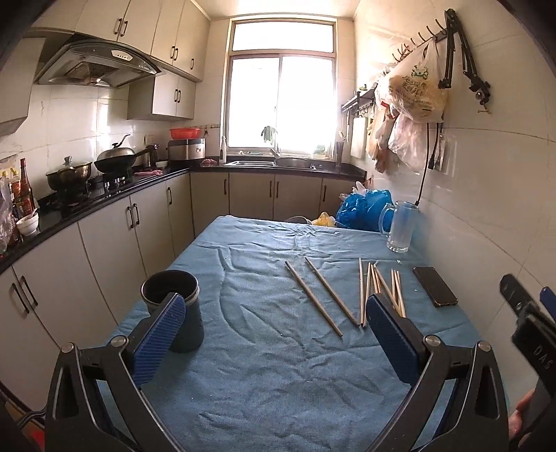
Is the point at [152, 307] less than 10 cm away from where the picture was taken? No
